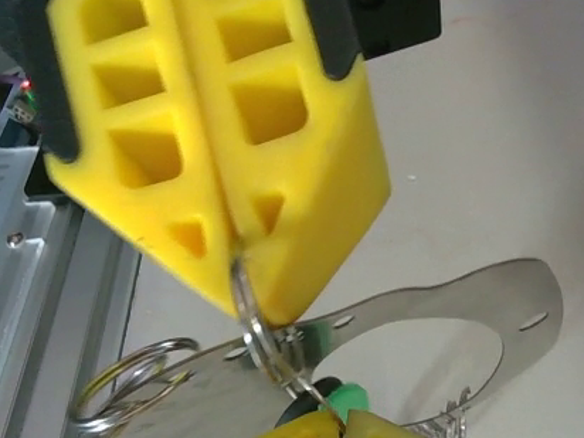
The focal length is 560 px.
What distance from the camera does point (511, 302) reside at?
284 mm

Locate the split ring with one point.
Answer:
[251,312]

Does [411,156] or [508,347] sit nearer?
[508,347]

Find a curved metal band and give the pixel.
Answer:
[478,306]

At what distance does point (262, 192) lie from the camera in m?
0.08

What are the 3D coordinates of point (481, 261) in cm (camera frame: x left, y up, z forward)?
(-10.5, -2.4, 30.2)

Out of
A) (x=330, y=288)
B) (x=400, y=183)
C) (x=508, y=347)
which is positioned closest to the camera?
(x=508, y=347)

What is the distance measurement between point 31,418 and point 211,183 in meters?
0.25

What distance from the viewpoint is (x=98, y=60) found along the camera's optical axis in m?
0.09

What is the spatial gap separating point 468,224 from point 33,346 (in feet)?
0.82

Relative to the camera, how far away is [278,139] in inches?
3.19

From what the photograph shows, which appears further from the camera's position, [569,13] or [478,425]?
[569,13]

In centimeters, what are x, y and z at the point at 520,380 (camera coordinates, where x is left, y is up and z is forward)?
(-11.1, -7.8, 25.8)

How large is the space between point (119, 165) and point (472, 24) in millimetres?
413

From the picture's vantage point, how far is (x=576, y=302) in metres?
0.28

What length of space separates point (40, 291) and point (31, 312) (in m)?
0.01

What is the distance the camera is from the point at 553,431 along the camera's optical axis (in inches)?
9.52

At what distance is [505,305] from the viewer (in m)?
0.28

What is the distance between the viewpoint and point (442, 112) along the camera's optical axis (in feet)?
1.24
